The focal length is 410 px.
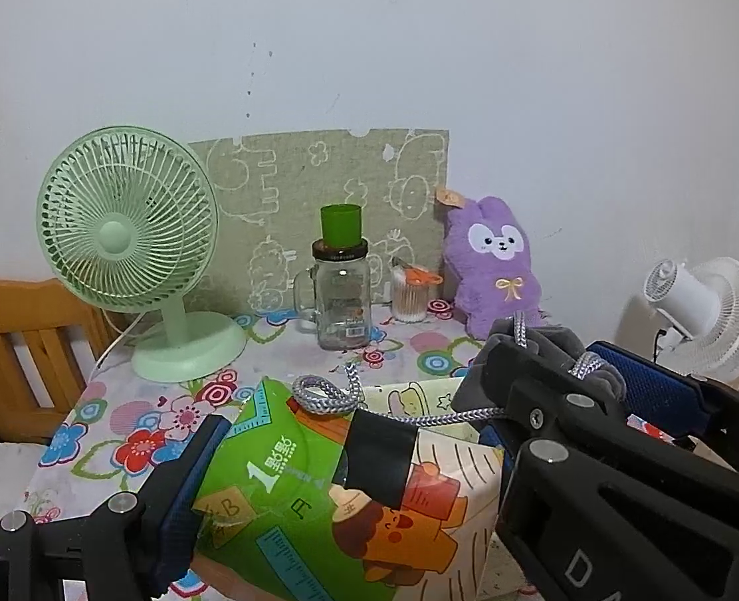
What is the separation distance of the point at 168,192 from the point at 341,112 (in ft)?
1.00

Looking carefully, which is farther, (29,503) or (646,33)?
(646,33)

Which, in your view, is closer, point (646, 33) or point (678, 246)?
point (646, 33)

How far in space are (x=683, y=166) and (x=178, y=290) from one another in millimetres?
989

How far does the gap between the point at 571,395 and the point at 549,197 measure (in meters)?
0.67

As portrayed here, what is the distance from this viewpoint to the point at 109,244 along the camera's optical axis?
1.152 ft

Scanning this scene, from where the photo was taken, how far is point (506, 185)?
2.106ft

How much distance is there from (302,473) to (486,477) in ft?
0.15

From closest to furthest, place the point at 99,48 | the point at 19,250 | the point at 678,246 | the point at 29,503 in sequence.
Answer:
the point at 29,503 → the point at 99,48 → the point at 19,250 → the point at 678,246

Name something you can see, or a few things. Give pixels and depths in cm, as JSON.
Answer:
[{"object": "soft green cartoon-printed pack", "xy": [283, 514], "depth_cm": 8.2}, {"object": "flowered table", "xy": [130, 434], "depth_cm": 38.5}]

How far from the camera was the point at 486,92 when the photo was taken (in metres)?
0.57

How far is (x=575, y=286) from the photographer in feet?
2.44

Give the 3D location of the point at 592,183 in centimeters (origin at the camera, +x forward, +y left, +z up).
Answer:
(66.2, -41.7, 22.0)

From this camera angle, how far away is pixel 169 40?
0.46 meters

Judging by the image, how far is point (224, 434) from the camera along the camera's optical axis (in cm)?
9.9

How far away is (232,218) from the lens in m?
0.60

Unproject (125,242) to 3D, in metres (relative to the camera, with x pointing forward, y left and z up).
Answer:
(0.358, 0.245, 0.061)

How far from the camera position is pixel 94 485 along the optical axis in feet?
1.02
